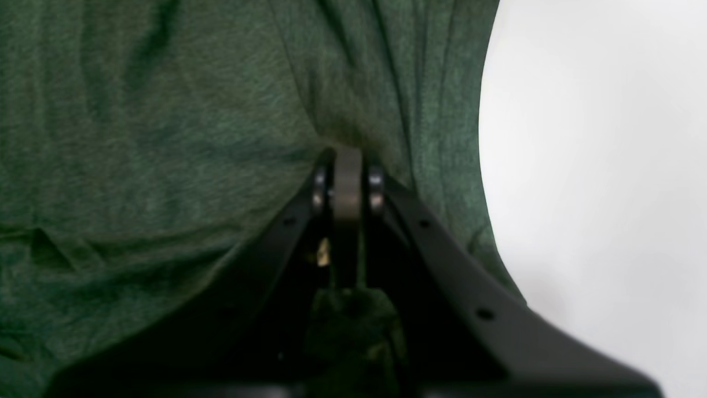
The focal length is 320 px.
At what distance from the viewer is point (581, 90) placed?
14.1cm

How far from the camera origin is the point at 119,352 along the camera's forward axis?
0.157 feet

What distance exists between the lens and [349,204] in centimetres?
9.3

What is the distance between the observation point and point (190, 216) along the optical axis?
0.468 feet

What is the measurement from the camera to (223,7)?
0.14 meters

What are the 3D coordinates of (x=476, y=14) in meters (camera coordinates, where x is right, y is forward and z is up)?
(0.054, 0.139, 0.081)

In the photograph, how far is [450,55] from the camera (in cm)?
14.0

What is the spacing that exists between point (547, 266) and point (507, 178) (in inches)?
1.78

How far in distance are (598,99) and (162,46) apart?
0.20m

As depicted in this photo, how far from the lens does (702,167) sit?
0.14m

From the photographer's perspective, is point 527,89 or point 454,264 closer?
point 454,264

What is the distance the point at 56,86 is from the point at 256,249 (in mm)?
154

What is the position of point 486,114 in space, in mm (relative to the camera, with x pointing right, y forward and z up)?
(60, 143, 38)

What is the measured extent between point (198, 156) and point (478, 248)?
13.5 centimetres

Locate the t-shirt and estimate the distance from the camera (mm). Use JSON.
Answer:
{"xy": [128, 135], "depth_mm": 146}

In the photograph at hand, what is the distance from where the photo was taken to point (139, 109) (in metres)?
0.14

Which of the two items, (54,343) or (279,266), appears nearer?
(279,266)
